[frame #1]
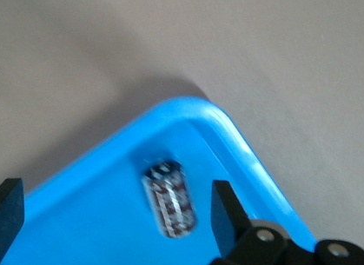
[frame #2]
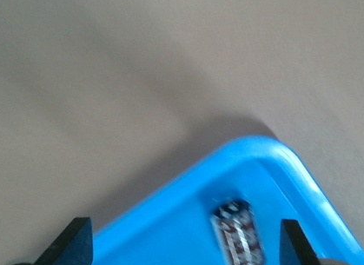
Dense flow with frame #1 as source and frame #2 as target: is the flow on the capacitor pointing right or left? right
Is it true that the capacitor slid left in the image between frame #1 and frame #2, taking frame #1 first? no
